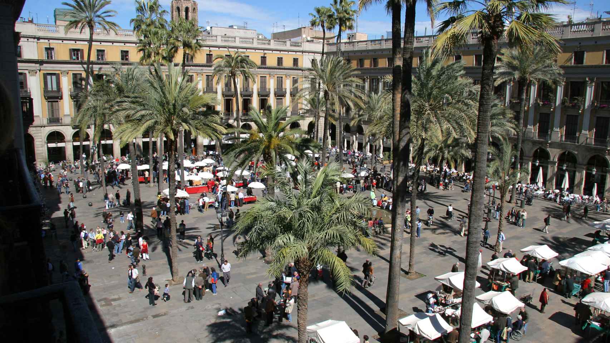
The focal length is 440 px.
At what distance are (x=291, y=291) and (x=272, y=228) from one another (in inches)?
251

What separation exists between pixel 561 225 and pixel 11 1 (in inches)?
1270

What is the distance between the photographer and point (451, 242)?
26.4 meters

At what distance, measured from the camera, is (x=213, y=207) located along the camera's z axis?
33312 mm

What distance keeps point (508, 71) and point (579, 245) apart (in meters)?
15.4

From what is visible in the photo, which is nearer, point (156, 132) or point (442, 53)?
point (442, 53)

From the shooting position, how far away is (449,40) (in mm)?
10891

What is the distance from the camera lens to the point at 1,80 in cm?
207

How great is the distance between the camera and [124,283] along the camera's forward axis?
66.0ft

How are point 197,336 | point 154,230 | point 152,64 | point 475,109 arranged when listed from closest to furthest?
1. point 197,336
2. point 475,109
3. point 154,230
4. point 152,64

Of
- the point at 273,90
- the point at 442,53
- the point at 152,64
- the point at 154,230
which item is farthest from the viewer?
the point at 273,90

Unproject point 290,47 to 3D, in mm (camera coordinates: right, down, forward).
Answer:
(-2060, -17253, 61750)

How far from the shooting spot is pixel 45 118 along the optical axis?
47094 millimetres

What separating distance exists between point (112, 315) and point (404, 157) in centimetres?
1248

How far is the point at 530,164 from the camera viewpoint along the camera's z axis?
42375 mm

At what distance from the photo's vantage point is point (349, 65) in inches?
1340

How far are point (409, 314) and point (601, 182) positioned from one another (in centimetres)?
2905

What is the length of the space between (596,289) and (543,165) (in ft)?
77.5

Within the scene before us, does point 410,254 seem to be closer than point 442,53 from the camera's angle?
No

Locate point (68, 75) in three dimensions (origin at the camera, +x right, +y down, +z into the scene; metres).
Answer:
(-25.59, -10.33, 48.03)

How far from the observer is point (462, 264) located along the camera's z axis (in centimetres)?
2264

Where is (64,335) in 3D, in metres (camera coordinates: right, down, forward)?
(-3.05, 2.08, 5.64)
